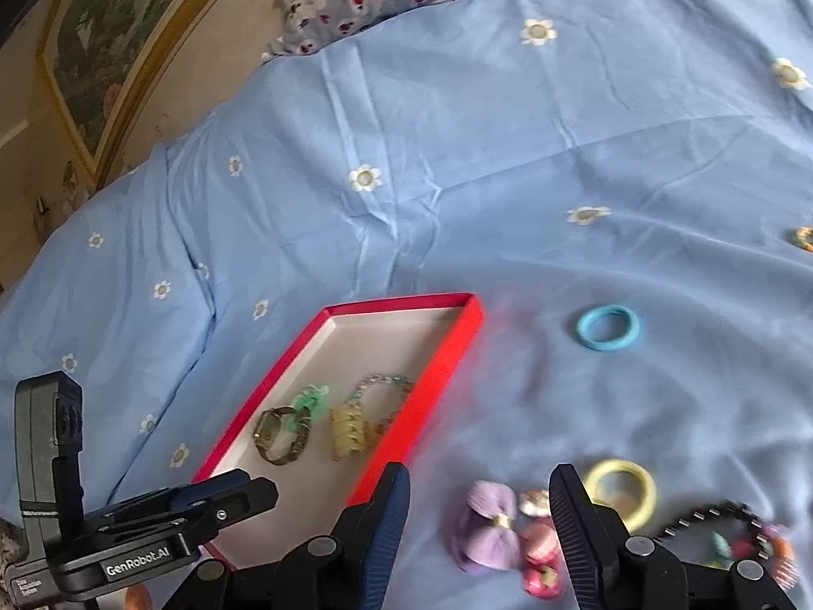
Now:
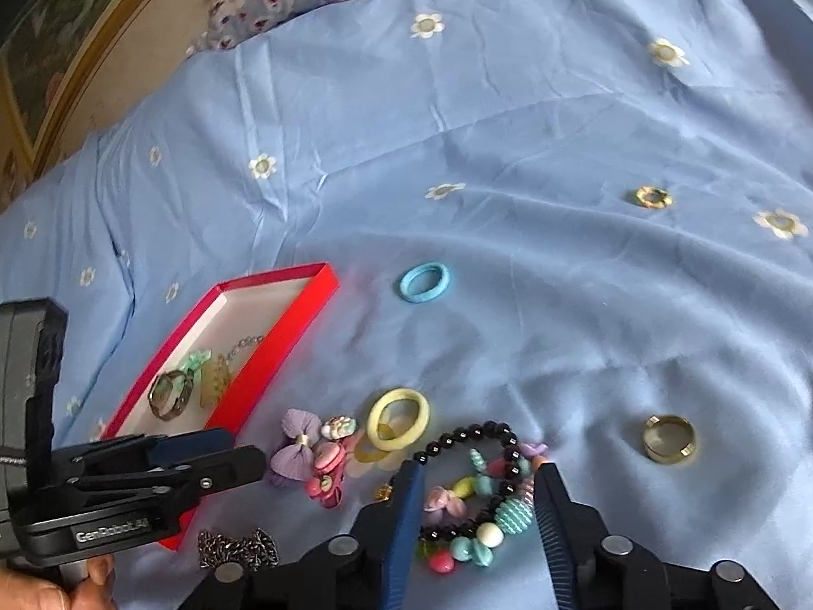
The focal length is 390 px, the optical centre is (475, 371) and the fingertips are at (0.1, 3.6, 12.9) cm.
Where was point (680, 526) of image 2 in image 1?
out of view
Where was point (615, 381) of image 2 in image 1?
out of view
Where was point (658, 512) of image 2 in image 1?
out of view
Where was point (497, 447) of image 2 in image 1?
[739, 530]
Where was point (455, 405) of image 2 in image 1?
[682, 480]
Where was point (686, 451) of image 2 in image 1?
out of view
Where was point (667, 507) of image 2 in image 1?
out of view
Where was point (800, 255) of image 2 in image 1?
out of view
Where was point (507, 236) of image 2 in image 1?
[689, 279]
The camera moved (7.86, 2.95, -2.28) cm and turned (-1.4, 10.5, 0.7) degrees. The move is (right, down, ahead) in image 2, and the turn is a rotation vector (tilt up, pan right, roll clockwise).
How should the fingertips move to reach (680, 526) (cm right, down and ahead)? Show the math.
Match in image 1: out of view, so can't triangulate
Estimated depth ≈ 11.6 cm
Right of the camera ≈ 7.3 cm
Down from the camera ≈ 5.5 cm
From the fingertips = (right, down, depth) - fingertips = (7.3, 5.5, 11.6) - (0.1, 3.6, 12.9) = (7.2, 1.9, -1.3) cm
Would closing now pinch that exact spot? no
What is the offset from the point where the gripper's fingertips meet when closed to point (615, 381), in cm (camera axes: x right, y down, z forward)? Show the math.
Match in image 1: out of view, so can't triangulate
Estimated depth ≈ 17.8 cm
Right of the camera ≈ 6.7 cm
Down from the camera ≈ 0.5 cm
From the fingertips = (right, down, depth) - fingertips = (6.7, 0.5, 17.8) - (0.1, 3.6, 12.9) = (6.6, -3.1, 4.9) cm
Would closing now pinch that exact spot? no
